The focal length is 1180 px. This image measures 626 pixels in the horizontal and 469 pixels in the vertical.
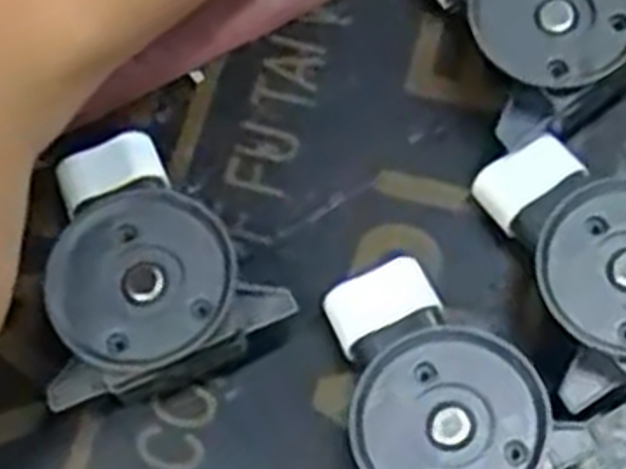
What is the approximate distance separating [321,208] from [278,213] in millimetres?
11

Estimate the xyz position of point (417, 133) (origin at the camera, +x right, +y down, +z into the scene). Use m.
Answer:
(0.027, -0.026, 0.308)

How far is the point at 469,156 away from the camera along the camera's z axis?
30.4 cm

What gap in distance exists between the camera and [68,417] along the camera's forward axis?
0.291m

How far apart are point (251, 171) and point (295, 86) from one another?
2.7 cm

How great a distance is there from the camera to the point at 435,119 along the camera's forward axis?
0.309 meters

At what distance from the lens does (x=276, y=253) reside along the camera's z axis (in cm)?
30.4

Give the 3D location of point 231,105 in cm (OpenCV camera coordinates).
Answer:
(-2.1, -3.4, 31.6)

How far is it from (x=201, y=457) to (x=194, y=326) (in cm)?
3.7

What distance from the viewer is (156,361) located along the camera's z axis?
0.866ft

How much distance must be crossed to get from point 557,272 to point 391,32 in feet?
0.302

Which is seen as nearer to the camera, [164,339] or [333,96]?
[164,339]

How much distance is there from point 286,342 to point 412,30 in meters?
0.093

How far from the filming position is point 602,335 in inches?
10.22

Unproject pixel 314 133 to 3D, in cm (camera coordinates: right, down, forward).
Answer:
(0.1, -2.7, 31.3)

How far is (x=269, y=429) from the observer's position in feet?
0.938

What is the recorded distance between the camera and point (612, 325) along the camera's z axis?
0.261 m

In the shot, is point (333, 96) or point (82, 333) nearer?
point (82, 333)

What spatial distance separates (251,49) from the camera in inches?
12.63

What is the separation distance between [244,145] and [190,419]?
73 millimetres
